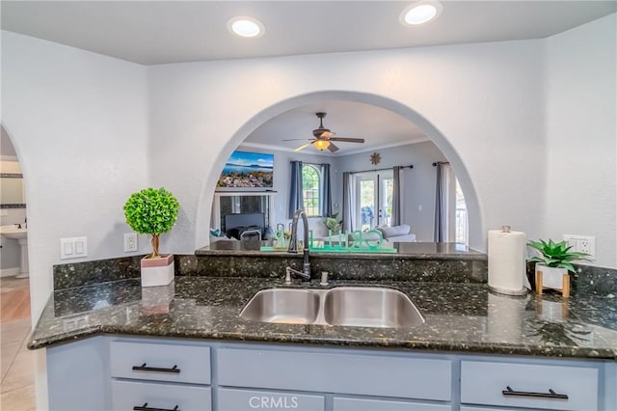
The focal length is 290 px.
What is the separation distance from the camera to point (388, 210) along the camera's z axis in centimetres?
689

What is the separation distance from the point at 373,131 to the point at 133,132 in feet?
14.0

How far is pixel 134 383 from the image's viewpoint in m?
1.15

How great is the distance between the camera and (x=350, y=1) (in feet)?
4.05

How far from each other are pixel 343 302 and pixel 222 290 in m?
0.65

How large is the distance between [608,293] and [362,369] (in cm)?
127

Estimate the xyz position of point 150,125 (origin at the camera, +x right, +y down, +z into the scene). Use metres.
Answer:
(-0.97, -0.49, 1.79)

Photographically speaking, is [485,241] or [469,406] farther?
[485,241]

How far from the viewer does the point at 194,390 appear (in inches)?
43.8

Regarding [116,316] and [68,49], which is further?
[68,49]

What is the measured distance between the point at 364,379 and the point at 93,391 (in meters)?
1.07

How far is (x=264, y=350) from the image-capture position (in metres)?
1.08

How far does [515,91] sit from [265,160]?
5319mm

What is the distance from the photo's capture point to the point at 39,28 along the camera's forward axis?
141cm

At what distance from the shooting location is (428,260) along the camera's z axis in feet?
5.37

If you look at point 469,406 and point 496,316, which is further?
point 496,316

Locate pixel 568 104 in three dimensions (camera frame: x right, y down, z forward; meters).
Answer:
(1.32, -0.51, 1.48)

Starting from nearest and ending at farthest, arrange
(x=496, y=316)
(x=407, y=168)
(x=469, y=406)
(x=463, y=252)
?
(x=469, y=406) < (x=496, y=316) < (x=463, y=252) < (x=407, y=168)

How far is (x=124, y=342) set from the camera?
115 cm

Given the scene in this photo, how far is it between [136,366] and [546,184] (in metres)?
2.11

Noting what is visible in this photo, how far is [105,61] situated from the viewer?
1668 millimetres

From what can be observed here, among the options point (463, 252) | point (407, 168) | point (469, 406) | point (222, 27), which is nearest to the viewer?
point (469, 406)

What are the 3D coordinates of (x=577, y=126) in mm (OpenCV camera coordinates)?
(1347, -393, 1459)
